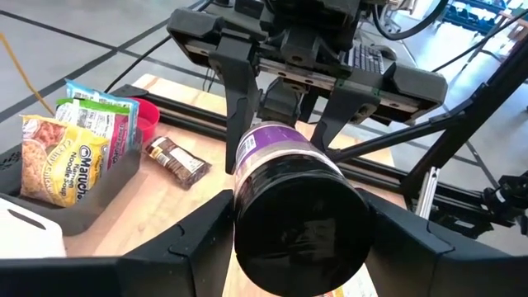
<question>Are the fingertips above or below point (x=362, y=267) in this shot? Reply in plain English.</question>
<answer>In the shot, the fingertips are above point (x=362, y=267).</answer>
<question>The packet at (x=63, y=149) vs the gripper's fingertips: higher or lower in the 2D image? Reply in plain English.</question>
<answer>The packet at (x=63, y=149) is higher in the 2D image.</answer>
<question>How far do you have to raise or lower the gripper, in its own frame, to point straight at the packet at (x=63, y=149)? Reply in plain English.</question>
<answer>Shift 74 mm down.</answer>
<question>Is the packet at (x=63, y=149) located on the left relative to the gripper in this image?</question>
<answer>yes</answer>
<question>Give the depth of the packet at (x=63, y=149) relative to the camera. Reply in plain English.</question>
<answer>Depth: 386 mm.</answer>
